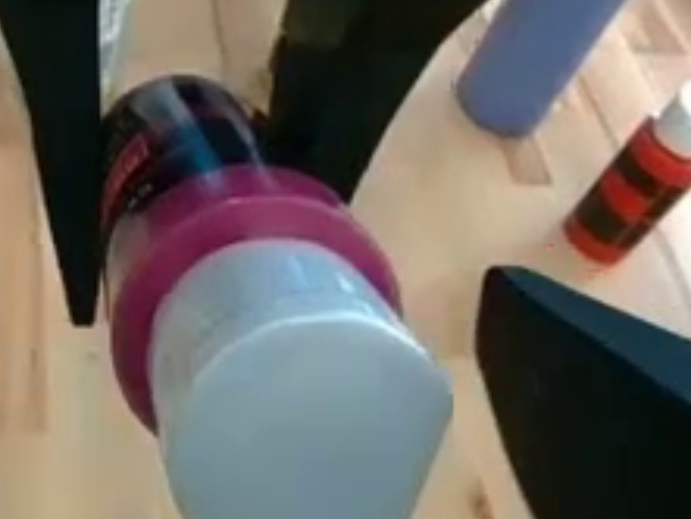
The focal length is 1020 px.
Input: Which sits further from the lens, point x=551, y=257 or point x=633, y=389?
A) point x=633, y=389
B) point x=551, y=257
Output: B) point x=551, y=257
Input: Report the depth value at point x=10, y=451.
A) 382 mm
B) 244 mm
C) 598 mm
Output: A) 382 mm
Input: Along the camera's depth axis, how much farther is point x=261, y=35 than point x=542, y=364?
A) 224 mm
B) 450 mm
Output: B) 450 mm
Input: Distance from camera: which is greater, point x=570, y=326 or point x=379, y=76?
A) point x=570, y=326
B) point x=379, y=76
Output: B) point x=379, y=76
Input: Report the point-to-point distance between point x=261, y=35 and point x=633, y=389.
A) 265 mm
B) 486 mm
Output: B) 486 mm
